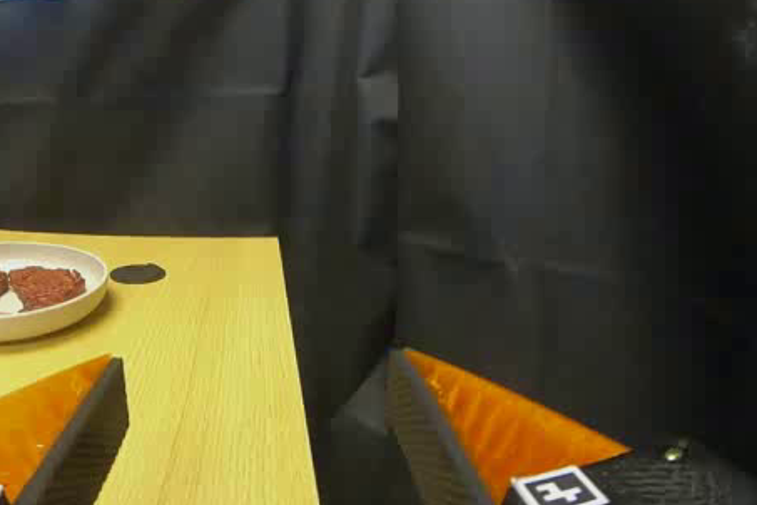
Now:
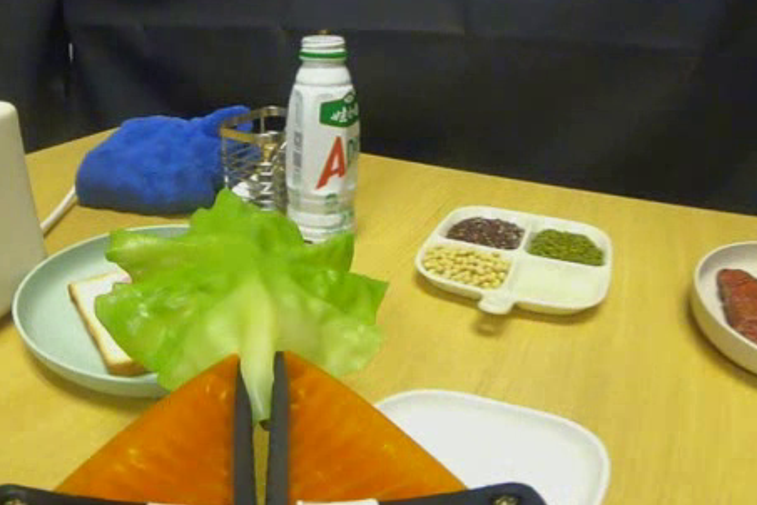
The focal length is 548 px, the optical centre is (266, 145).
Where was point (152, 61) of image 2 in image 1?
out of view
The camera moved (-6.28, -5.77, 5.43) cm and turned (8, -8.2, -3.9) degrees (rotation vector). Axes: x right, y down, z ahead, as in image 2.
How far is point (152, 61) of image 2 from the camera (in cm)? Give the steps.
Same point in image 1: out of view, so can't triangulate
Depth ≈ 101.5 cm
